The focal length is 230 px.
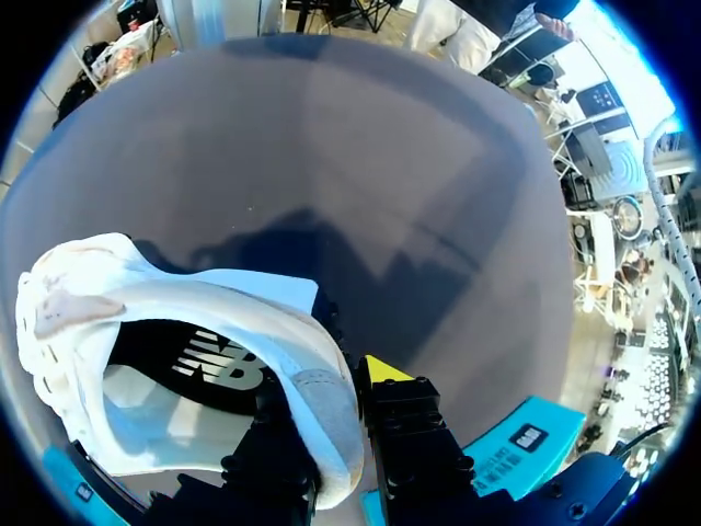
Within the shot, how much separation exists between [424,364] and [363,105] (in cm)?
29.2

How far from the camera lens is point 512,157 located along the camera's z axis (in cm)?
28.8

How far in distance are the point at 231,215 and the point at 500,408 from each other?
44.9cm

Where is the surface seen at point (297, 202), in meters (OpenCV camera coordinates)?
(-0.045, -0.057, 0.192)

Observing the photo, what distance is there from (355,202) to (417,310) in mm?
121

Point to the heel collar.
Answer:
(323,400)

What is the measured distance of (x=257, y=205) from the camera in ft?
0.60

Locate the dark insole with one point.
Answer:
(208, 367)

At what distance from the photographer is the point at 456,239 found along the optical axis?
0.24m

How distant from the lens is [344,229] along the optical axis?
203 mm

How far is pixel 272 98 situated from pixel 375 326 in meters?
0.26

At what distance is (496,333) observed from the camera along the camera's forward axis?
25.7 cm

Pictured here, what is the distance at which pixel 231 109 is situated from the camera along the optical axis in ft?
0.57

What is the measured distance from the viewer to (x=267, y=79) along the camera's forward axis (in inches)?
7.26

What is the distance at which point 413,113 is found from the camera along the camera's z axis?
0.762 feet

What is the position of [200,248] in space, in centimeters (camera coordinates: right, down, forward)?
(-12.6, -1.7, 16.8)

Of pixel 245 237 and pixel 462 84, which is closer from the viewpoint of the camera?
pixel 245 237

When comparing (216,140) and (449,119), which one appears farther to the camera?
(449,119)
